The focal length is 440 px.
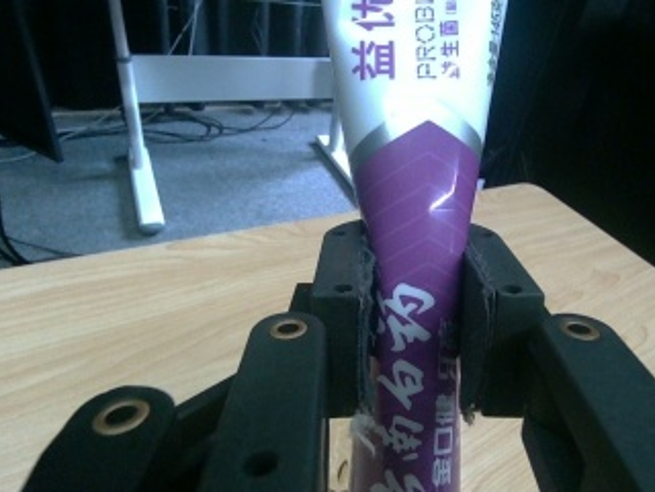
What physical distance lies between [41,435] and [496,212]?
0.479 meters

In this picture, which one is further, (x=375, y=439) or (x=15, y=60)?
(x=15, y=60)

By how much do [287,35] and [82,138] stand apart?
2.996 feet

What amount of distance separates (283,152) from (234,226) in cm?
56.8

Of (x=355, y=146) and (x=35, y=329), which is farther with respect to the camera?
(x=35, y=329)

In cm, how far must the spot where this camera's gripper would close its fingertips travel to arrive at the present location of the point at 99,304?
30.5

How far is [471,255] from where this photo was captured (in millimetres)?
88

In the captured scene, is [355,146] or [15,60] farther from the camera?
[15,60]

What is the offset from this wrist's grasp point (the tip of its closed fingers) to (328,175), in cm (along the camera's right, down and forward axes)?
(-1.1, -29.1, 167.8)

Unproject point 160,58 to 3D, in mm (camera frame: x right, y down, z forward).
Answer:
(-531, -602, 1464)

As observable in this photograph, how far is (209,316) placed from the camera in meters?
0.350

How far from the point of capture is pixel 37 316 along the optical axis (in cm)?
33.2

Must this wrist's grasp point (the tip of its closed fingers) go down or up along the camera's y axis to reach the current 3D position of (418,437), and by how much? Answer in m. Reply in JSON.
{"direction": "down", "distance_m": 0.033}

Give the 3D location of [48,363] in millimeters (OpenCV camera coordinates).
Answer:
(-181, 77, 304)

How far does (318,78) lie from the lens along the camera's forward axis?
1675mm

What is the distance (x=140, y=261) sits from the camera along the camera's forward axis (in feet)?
1.278

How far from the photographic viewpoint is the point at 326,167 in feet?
6.025

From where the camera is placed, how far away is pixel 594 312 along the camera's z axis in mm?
402

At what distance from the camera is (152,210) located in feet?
4.601

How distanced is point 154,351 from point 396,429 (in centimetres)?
26.7

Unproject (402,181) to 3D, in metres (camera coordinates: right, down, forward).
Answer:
(0.015, -0.013, 0.087)

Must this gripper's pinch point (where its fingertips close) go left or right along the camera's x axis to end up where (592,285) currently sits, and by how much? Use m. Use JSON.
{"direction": "right", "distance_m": 0.253}

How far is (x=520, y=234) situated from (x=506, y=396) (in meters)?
0.459

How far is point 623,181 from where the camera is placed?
128.0 centimetres

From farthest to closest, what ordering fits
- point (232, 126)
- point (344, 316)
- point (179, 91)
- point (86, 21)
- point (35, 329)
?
1. point (232, 126)
2. point (86, 21)
3. point (179, 91)
4. point (35, 329)
5. point (344, 316)

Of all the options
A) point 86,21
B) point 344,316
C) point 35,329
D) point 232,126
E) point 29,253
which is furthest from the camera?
point 232,126

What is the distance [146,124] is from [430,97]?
2.054 metres
